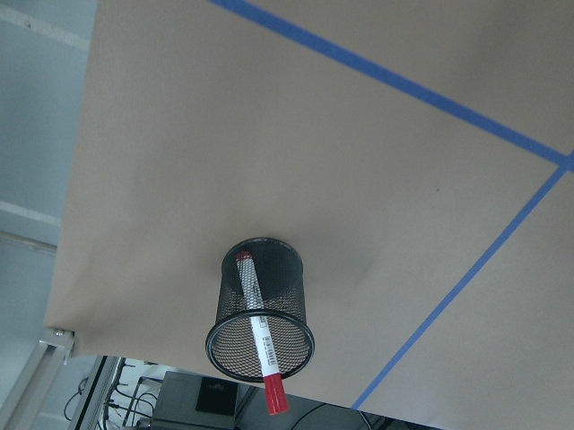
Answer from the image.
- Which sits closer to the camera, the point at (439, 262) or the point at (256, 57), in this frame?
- the point at (256, 57)
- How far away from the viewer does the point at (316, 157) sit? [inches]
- about 14.1 inches
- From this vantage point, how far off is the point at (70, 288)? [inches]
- about 17.1 inches
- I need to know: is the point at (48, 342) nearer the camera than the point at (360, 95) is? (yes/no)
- no
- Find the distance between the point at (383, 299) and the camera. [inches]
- about 17.9 inches
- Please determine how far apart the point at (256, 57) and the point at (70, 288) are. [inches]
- about 12.1 inches
